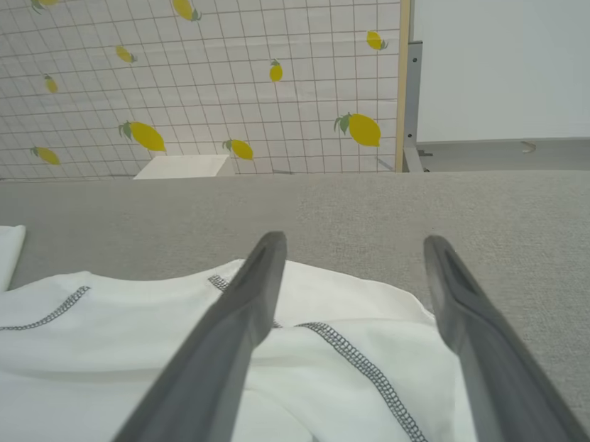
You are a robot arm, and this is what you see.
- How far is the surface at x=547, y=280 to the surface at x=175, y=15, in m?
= 0.867
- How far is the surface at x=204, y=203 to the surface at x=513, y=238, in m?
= 0.317
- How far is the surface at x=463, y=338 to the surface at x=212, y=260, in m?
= 0.269
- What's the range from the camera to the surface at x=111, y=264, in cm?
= 33.5
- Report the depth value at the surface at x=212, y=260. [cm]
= 31.9
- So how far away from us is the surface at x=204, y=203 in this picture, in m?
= 0.404
